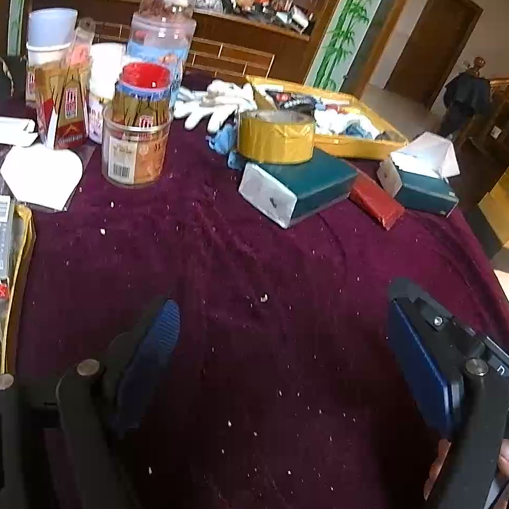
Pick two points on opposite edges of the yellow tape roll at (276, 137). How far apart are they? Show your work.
Actual span: about 9.7 cm
Edge pixels: (237, 135), (313, 138)
Apparent span = sqrt((313 - 237)^2 + (138 - 135)^2) = 76 px
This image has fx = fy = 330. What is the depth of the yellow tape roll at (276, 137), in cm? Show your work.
Depth = focal length * actual span / apparent span = 330 * 9.7 / 76 = 42.1 cm
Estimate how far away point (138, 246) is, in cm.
30.1
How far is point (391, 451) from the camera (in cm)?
22.2
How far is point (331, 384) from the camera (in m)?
0.263
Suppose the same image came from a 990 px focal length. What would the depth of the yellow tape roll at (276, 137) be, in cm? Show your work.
Depth = focal length * actual span / apparent span = 990 * 9.7 / 76 = 126.4 cm
